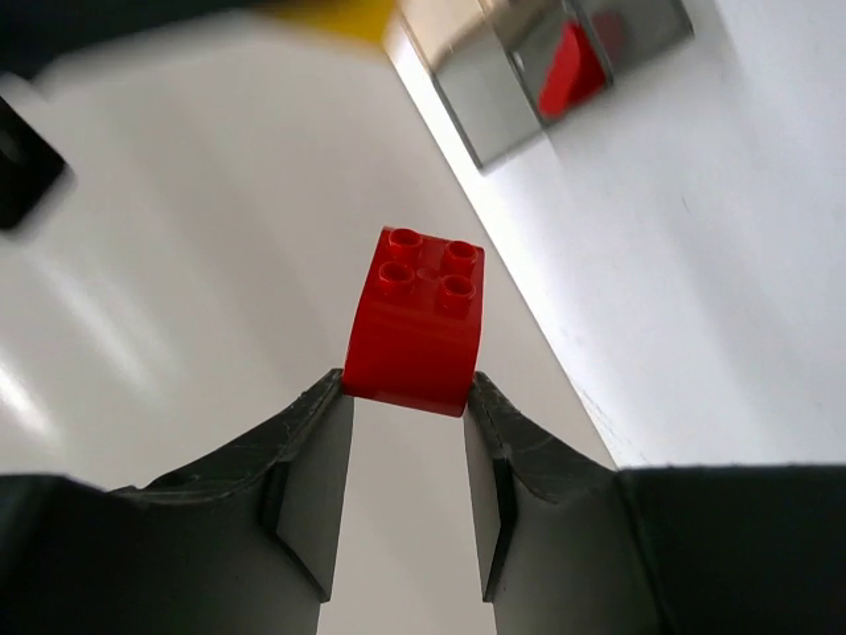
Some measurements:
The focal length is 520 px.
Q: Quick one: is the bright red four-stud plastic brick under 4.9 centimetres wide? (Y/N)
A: Y.
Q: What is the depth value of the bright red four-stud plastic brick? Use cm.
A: 12.6
